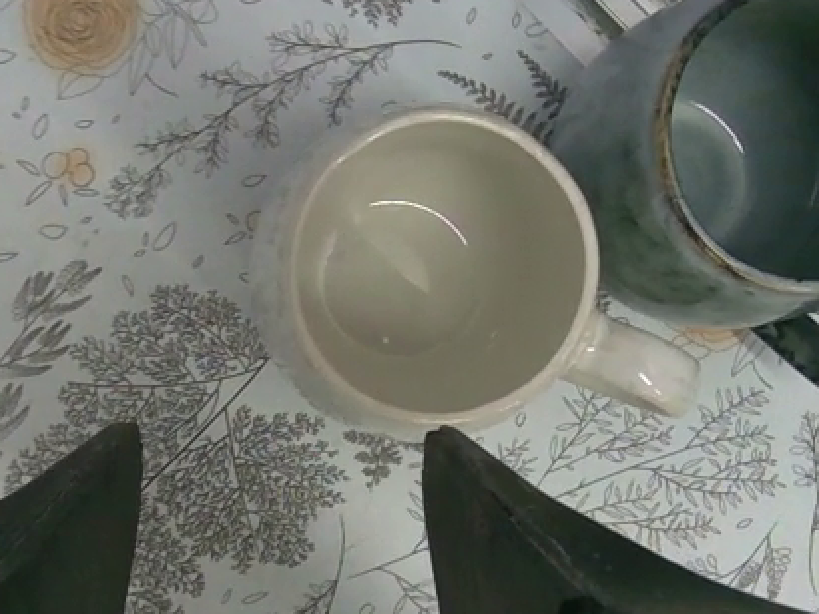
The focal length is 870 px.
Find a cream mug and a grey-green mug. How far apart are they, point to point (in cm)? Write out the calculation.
Cream mug: pixel (437, 276), depth ≈ 29.2 cm
Grey-green mug: pixel (790, 128), depth ≈ 26.9 cm
Offset across the image ≈ 11.7 cm
Depth offset = 29.2 - 26.9 = 2.3 cm
Straight-line distance = √(offset across the image² + depth offset²) = √(11.7² + 2.3²) = 11.9 cm
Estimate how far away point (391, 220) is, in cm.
29.0
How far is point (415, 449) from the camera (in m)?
0.30
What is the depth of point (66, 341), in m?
0.30
